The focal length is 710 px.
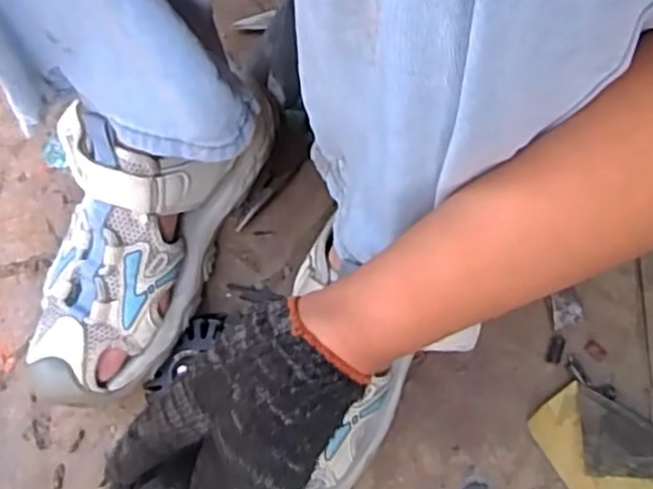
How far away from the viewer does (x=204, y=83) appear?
0.388 metres

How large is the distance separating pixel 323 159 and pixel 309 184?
112 millimetres

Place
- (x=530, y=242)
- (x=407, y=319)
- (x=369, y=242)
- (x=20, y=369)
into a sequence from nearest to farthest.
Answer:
(x=530, y=242) < (x=407, y=319) < (x=369, y=242) < (x=20, y=369)

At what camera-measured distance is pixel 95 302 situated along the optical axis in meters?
0.480

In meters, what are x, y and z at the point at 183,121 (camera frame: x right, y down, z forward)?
(-0.080, -0.070, 0.411)

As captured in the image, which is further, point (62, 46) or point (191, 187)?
point (191, 187)

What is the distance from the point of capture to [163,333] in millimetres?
502

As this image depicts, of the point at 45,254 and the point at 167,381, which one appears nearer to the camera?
the point at 167,381

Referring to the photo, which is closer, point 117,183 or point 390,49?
point 390,49

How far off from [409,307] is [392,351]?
2.4cm

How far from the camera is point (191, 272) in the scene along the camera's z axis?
0.519 m

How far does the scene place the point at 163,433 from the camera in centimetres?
30.4

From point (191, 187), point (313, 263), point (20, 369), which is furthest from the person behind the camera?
point (20, 369)

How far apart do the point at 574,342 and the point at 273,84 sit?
0.305 meters

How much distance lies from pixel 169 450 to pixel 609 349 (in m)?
0.338

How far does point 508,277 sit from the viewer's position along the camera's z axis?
0.862 ft

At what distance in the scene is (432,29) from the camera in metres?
0.212

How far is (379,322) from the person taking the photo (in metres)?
0.287

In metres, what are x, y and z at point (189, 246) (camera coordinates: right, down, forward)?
(-0.097, 0.002, 0.521)

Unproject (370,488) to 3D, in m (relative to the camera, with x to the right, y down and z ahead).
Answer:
(0.031, 0.171, 0.493)

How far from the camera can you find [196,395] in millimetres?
300

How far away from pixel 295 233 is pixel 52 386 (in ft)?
0.648

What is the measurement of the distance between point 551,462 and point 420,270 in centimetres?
27.8
